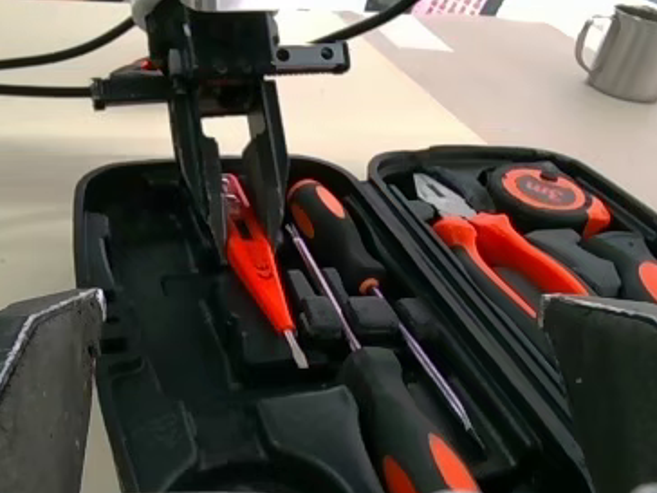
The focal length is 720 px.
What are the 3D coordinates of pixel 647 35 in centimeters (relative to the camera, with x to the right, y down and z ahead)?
(27.3, -18.1, 64.3)

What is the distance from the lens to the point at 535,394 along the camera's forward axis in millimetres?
254

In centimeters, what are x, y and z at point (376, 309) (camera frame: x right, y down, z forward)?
(1.9, 2.5, 28.5)

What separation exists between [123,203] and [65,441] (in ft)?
0.870

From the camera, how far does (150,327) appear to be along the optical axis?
267 mm

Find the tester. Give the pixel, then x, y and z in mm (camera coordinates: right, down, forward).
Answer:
(259,269), at (-28, 9, 291)

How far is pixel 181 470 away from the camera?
0.675 feet

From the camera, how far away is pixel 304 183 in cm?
36.0

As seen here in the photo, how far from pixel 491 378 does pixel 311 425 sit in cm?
7.5

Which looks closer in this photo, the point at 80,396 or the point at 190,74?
the point at 80,396

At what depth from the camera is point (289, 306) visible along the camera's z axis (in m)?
0.288

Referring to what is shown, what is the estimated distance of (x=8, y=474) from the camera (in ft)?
0.205

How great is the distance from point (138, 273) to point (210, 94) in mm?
83

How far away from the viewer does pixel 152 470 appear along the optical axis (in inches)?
8.09

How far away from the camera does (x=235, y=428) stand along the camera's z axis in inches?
9.03

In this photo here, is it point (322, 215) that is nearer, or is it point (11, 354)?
point (11, 354)

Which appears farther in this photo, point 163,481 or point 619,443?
point 163,481

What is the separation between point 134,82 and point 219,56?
0.044 metres
